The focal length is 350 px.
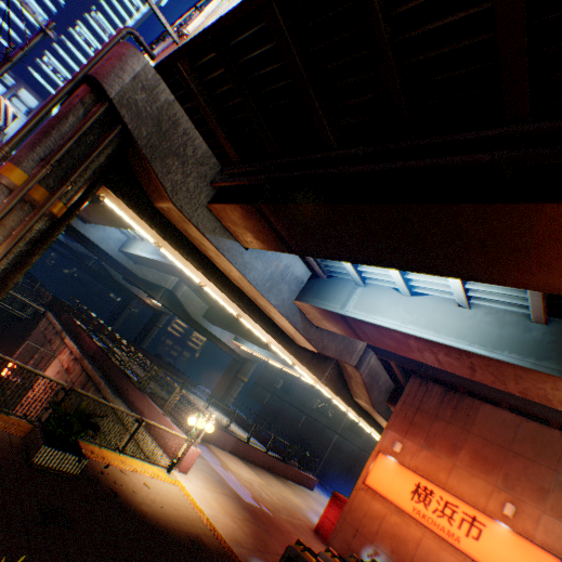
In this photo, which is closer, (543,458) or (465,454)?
(543,458)

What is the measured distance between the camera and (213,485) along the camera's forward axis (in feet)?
41.6

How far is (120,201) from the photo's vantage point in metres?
10.5

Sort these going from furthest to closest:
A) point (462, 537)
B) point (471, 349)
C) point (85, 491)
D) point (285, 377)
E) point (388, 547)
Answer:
point (285, 377) > point (388, 547) > point (462, 537) > point (471, 349) > point (85, 491)

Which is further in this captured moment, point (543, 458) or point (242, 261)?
point (543, 458)

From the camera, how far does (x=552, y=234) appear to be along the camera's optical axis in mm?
5122

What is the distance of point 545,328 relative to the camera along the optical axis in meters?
8.89

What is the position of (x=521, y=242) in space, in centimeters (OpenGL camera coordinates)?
(362, 57, -552)

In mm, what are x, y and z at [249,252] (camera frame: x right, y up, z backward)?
(-1145, 963, -12263)

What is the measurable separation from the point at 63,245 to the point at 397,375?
51.0 meters

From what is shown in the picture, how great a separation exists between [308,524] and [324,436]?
95.9 feet

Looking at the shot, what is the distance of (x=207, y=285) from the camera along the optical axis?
13.9m

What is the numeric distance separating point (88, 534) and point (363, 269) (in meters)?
10.2

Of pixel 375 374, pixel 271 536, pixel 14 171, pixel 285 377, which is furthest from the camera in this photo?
pixel 285 377

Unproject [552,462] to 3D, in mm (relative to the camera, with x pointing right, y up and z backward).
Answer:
(9981, -6750, -13046)

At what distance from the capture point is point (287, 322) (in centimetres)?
1432

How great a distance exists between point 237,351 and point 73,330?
20243 millimetres

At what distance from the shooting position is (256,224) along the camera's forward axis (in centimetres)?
1018

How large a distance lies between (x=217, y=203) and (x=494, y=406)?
46.6ft

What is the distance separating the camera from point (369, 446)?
41731 mm

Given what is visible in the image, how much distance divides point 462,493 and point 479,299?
8.84 meters

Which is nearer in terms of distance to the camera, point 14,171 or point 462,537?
point 14,171

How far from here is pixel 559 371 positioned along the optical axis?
8.18 m
